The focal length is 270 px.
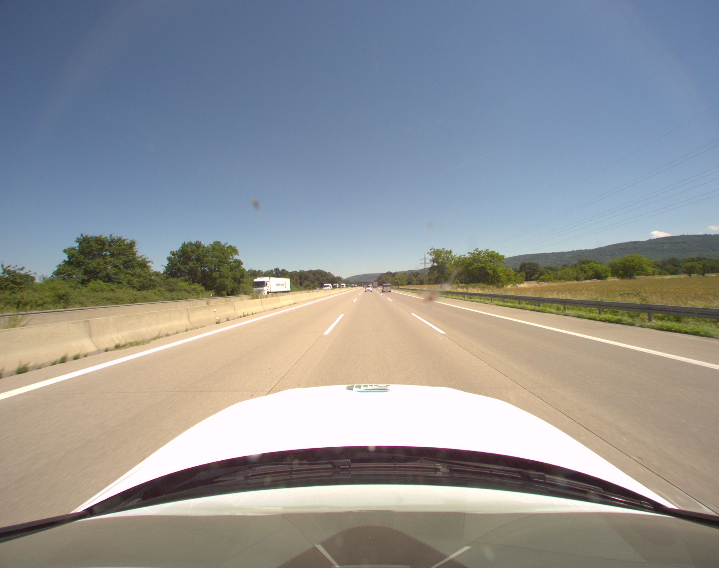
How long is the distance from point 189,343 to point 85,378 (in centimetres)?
274

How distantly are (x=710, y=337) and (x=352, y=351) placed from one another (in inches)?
371

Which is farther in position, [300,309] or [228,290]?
[228,290]

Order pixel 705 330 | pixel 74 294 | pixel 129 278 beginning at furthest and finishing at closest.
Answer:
1. pixel 129 278
2. pixel 74 294
3. pixel 705 330

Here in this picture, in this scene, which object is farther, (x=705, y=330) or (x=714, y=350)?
(x=705, y=330)

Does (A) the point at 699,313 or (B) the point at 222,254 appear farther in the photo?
(B) the point at 222,254

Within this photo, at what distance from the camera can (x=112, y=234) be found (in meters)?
40.3

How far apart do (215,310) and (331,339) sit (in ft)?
23.3

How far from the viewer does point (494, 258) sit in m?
52.7

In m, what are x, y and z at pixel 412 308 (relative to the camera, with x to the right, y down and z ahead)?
(3.04, 1.66, 17.21)

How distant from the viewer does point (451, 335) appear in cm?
797

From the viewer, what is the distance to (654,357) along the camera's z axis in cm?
536

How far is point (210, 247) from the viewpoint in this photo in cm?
5754

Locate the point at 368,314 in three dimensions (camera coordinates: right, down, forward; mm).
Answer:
(209, 1686, 14546)

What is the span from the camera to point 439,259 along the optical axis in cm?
7438

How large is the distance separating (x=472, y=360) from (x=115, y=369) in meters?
6.93

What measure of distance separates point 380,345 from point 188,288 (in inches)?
2151

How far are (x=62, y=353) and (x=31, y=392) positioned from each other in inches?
88.1

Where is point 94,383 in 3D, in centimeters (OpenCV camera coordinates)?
(-443, 163, 441)

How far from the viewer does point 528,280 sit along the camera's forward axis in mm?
68112

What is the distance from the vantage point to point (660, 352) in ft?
18.9

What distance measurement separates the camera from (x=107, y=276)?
3727 centimetres

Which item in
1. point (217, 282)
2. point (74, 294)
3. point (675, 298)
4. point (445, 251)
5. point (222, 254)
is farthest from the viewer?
point (445, 251)
